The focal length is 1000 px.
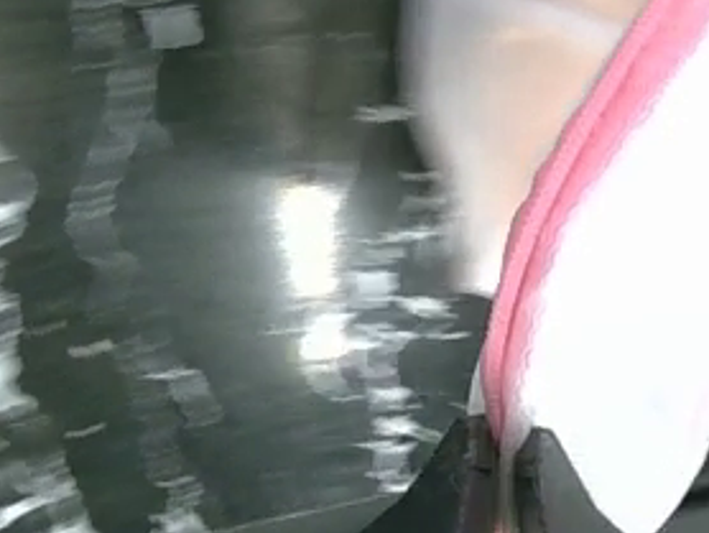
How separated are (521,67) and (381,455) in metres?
0.155

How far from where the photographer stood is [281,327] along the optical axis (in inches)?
13.72

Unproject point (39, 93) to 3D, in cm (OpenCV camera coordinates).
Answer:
(-8.8, -4.9, 30.6)

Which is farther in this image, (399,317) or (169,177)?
(399,317)

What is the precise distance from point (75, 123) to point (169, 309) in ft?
0.215

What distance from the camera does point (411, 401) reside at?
371 millimetres

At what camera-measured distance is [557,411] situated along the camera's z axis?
0.474ft

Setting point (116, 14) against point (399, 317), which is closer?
point (116, 14)

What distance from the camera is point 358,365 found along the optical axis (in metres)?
0.360

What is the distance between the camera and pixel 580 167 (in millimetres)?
131

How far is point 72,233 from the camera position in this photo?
0.322 metres

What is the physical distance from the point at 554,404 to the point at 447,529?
0.162ft

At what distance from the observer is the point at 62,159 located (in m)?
0.313

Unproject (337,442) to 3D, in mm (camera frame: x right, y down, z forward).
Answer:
(-5, 65, 370)

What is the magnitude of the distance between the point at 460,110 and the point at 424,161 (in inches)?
0.92

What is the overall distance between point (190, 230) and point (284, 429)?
82 mm

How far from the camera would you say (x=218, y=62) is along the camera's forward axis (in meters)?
0.313

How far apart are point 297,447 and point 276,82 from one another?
5.19 inches

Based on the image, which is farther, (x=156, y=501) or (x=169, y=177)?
(x=156, y=501)

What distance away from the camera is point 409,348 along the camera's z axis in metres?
0.362

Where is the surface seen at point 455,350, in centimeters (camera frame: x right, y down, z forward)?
(3.8, 3.1, 36.7)
